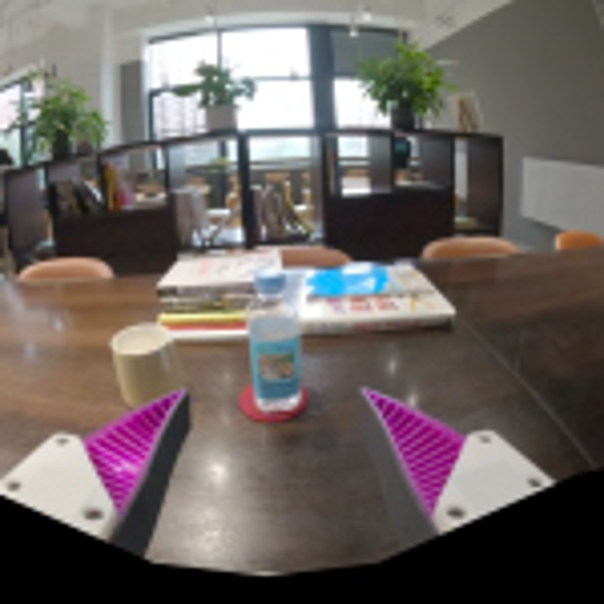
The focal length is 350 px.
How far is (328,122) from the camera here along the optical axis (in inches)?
228.68

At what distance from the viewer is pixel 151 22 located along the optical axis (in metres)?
4.32

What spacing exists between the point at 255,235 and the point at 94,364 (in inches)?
50.75

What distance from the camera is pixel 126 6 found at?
13.041 ft

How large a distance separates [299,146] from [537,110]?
4.18 meters

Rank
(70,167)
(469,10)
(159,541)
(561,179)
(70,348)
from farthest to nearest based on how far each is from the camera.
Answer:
1. (469,10)
2. (561,179)
3. (70,167)
4. (70,348)
5. (159,541)

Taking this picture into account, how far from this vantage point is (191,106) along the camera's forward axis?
209.24 inches

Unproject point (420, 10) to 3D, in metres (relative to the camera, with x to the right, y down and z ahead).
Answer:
(2.360, -5.095, 4.403)

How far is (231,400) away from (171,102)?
260.13 inches

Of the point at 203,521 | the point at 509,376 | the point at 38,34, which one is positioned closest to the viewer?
the point at 203,521

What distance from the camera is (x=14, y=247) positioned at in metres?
1.64

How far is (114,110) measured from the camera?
504.5 cm

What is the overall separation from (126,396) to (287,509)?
10.07 inches

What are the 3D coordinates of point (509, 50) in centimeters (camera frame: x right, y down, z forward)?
(272.7, -294.1, 289.5)

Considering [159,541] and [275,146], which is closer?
[159,541]

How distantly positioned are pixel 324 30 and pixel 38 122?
5788 millimetres

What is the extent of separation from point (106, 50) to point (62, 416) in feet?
21.82

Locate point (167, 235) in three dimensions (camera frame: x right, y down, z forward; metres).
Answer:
(-0.681, -0.328, 1.671)

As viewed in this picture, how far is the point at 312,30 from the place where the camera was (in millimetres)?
5052

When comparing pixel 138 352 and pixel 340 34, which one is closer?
pixel 138 352

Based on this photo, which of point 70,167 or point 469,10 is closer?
point 70,167

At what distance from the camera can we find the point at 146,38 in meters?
4.79

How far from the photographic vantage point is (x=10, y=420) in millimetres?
336
